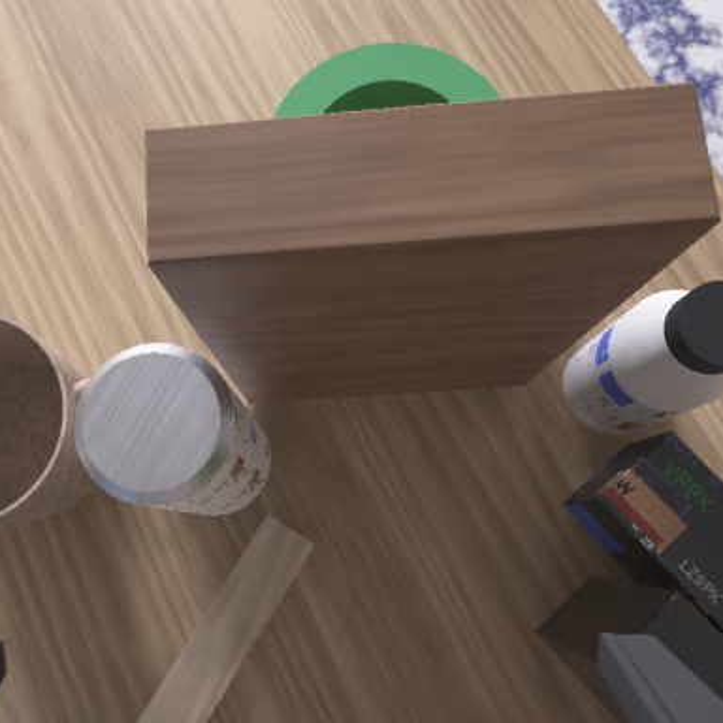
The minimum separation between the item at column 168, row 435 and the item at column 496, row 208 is 0.5 cm.
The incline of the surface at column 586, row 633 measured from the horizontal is 90°.
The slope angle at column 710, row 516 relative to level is 0°.
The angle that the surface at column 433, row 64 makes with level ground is 0°.
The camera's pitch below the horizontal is 78°.
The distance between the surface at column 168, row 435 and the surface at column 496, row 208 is 12.4 cm.
